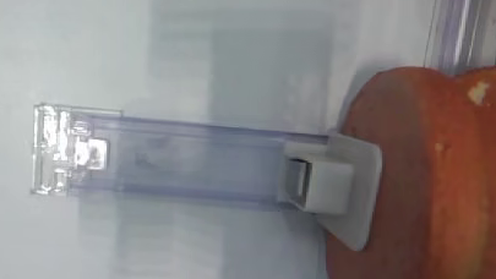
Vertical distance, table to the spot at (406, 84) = 6.7 cm.
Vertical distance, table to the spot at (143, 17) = 0.0 cm.
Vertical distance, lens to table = 26.0 cm.
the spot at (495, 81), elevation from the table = 4.8 cm.
